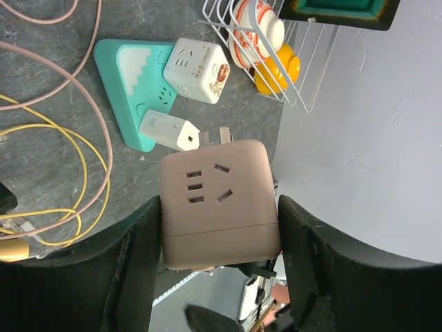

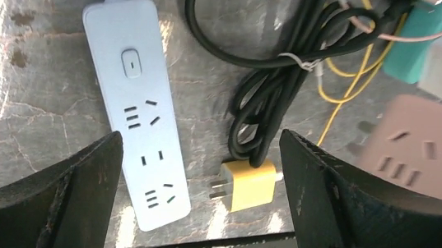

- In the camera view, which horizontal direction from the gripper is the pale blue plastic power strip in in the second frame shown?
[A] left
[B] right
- [B]
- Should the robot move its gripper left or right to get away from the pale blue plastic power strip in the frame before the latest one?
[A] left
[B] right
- [B]
